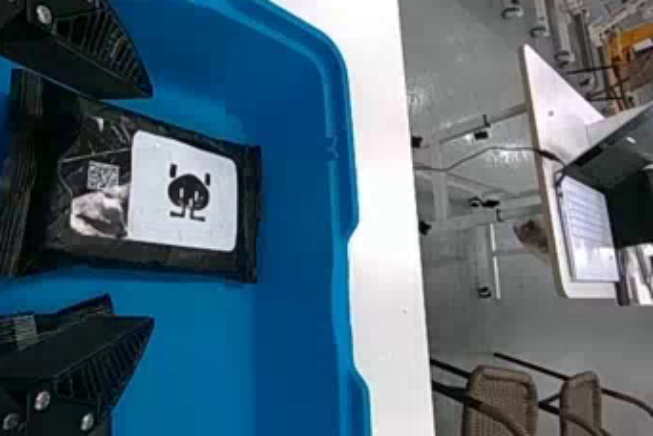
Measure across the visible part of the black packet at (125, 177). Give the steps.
Physical span ≈ 13.7 cm
Edge pixels: (3, 172), (260, 183)
Span in pixels = √((260 − 3)² + (183 − 172)²) = 257 px
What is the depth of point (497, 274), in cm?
205.1
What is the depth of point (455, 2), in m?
2.472
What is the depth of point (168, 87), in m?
0.258
